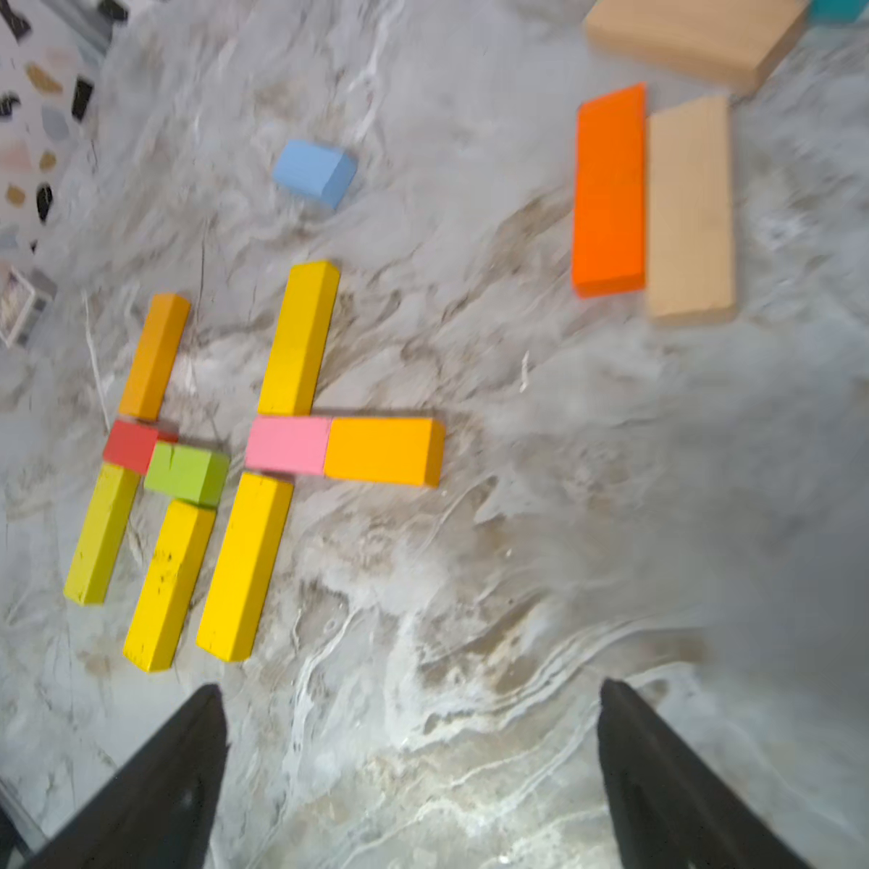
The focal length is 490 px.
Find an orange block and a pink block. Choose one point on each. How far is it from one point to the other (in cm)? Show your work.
Orange block: at (610, 179), depth ≈ 21.1 cm
Pink block: at (287, 447), depth ≈ 26.6 cm
Gap across the image ≈ 19.0 cm
Depth gap = 26.6 - 21.1 = 5.5 cm
Total distance = √(gap across the image² + depth gap²) = √(19.0² + 5.5²) = 19.8 cm
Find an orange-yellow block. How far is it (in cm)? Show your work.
Location: (378, 450)
Edge pixels: (382, 482), (387, 417)
Size in the image = √((387 - 382)² + (482 - 417)²) = 65 px
True size ≈ 3.0 cm
Depth = focal length × true size / size in the image = 490 × 3.0 / 65 = 22.6 cm
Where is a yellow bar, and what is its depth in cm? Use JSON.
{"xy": [166, 595], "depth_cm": 28.7}
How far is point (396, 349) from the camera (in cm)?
26.5
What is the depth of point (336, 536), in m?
0.25
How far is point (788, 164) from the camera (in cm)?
19.1
